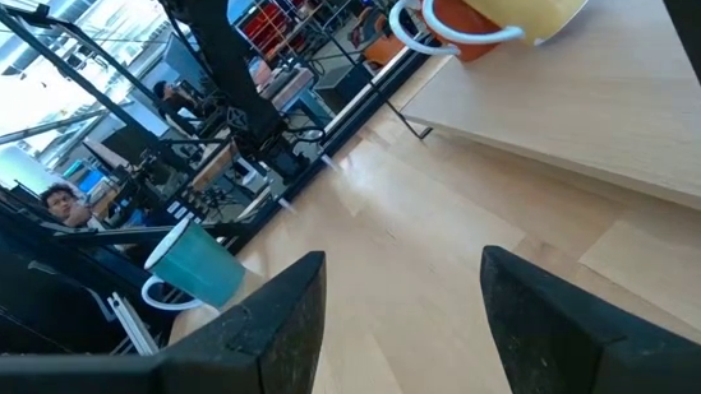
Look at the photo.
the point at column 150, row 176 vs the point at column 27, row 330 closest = point at column 150, row 176
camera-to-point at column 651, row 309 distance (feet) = 0.7
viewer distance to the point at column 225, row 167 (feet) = 7.8
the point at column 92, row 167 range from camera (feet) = 13.2
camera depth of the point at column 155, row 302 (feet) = 2.1
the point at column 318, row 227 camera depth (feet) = 1.9
